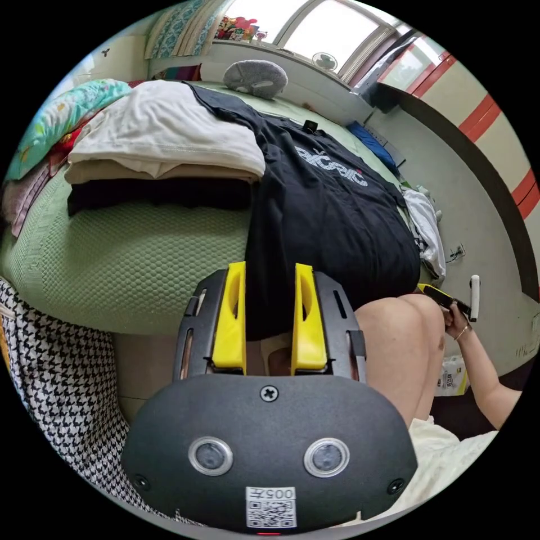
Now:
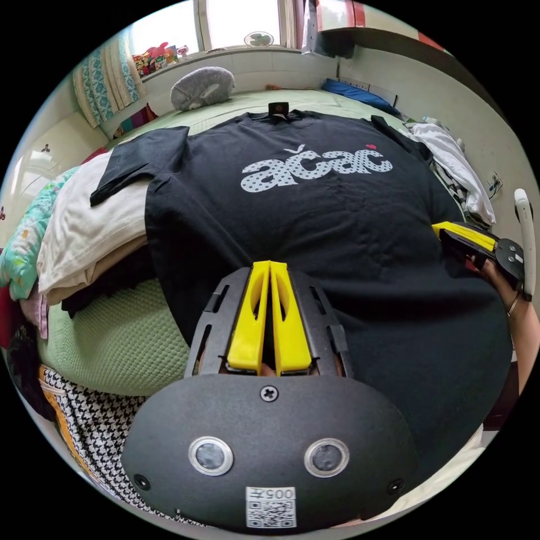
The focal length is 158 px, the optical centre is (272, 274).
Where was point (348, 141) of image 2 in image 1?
[360, 184]
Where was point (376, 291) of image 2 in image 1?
[363, 273]
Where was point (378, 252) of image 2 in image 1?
[366, 254]
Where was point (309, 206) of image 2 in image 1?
[334, 214]
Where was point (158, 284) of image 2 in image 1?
[222, 215]
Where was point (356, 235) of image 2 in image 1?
[357, 240]
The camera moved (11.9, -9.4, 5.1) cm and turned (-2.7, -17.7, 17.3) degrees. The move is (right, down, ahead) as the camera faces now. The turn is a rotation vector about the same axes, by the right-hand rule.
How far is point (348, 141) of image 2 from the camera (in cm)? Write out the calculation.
Same point in image 1: (360, 184)
Lens distortion: too large to triangulate
Depth by eye: about 25.9 cm
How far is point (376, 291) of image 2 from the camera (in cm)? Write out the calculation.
Same point in image 1: (363, 273)
Lens distortion: too large to triangulate
Depth by eye: about 15.3 cm
